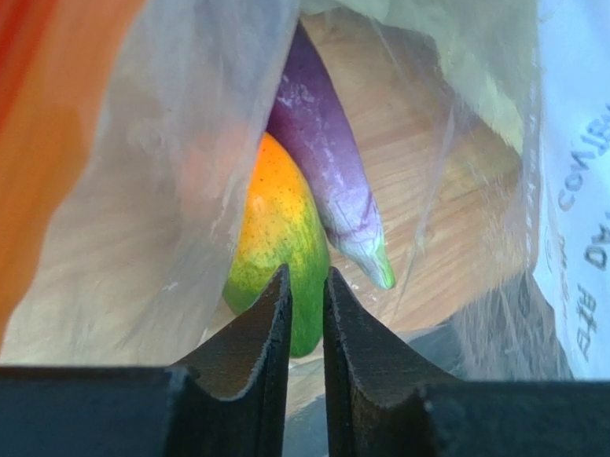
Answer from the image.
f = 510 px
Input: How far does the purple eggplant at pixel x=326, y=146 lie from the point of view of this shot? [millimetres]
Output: 245 mm.
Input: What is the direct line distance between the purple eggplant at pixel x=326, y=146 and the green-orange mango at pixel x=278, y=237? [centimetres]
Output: 6.1 cm.
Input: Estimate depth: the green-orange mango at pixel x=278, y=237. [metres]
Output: 0.208 m.
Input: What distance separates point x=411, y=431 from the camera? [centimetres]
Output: 4.3 cm.
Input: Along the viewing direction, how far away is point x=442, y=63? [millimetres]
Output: 308 mm.
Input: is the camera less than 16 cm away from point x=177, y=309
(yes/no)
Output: No.
